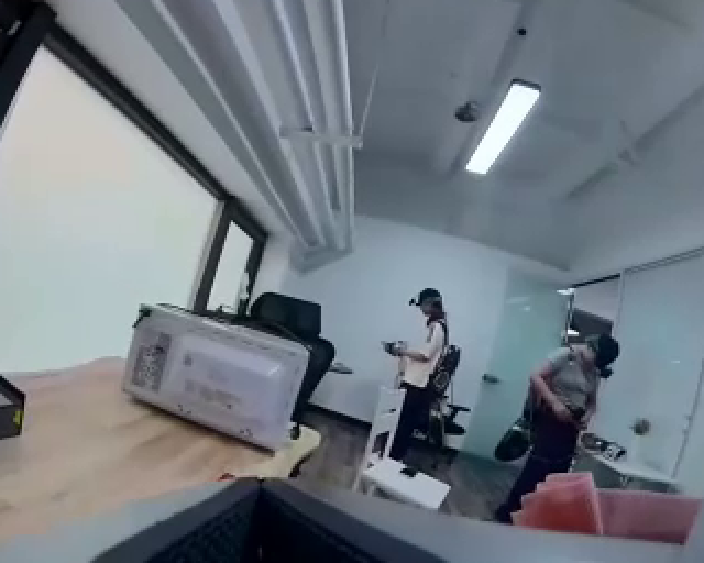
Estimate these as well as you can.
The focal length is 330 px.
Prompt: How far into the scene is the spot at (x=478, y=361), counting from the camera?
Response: It's about 3.90 metres away.

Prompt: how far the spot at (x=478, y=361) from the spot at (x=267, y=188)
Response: Roughly 3.08 metres.

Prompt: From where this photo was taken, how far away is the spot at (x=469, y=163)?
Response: About 3.19 metres.

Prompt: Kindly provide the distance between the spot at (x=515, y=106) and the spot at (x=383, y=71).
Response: About 1.24 metres apart.

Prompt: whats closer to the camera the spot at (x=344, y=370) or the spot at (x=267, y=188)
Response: The spot at (x=267, y=188), it seems.

